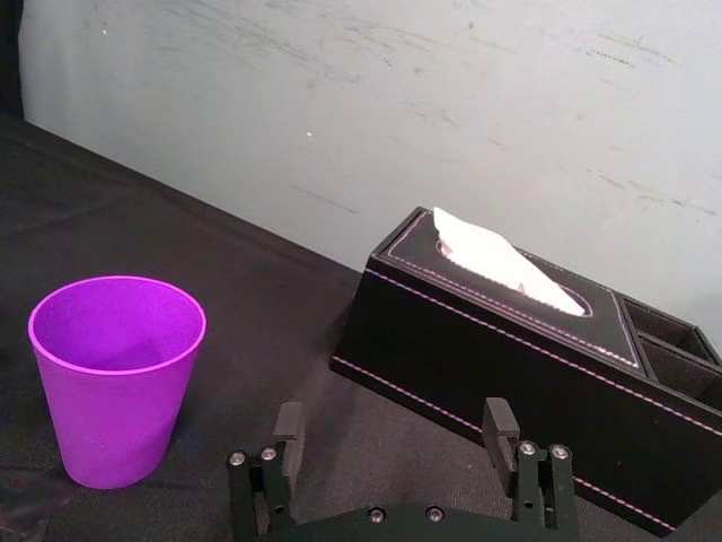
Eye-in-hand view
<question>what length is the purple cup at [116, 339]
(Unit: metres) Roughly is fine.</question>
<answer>0.09 m.</answer>
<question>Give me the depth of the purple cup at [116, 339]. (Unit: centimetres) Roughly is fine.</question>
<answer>21 cm.</answer>
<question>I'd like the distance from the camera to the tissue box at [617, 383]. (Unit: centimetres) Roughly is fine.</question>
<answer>25 cm.</answer>
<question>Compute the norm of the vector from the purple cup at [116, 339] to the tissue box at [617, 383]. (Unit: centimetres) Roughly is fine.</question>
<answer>26 cm.</answer>
